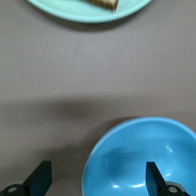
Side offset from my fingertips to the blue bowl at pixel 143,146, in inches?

It's 2.0 inches right.

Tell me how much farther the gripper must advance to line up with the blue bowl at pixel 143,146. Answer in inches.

The blue bowl at pixel 143,146: 1.7 inches.

